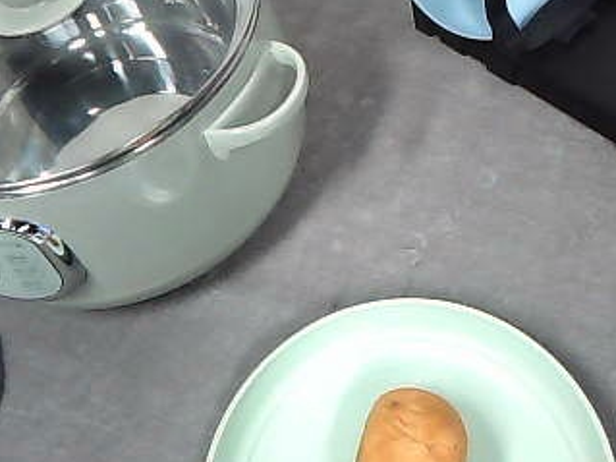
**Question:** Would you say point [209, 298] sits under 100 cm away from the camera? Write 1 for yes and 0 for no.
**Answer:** 1

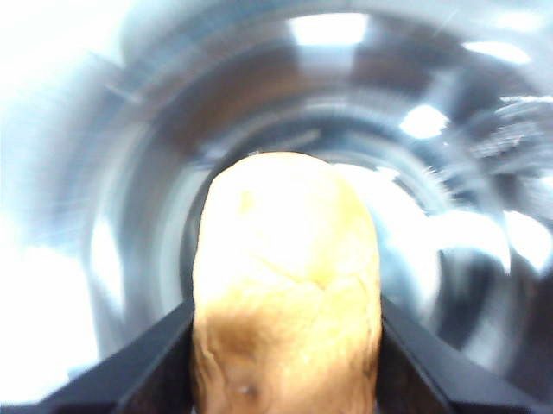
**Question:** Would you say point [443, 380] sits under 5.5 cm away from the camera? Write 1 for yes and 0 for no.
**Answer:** 0

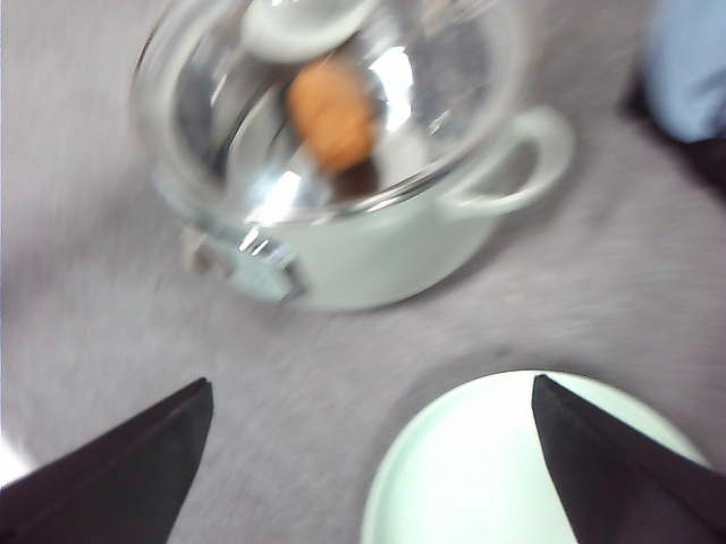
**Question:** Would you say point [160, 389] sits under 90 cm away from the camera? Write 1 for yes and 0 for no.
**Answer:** 1

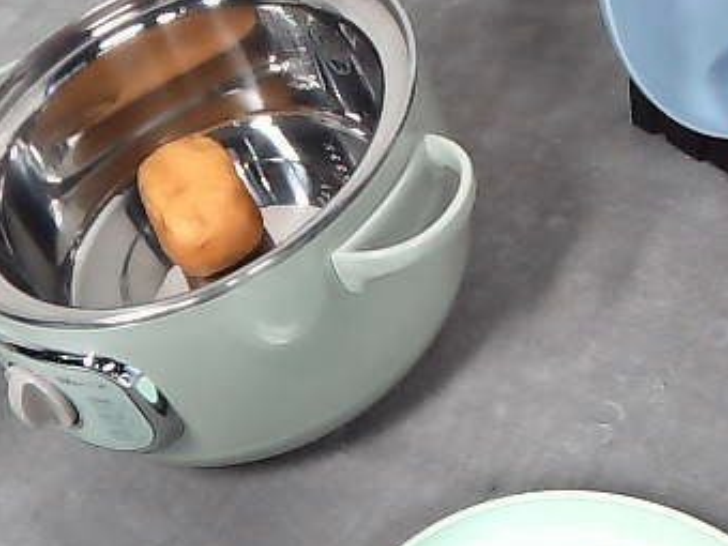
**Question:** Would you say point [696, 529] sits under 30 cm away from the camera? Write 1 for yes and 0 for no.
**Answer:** 0

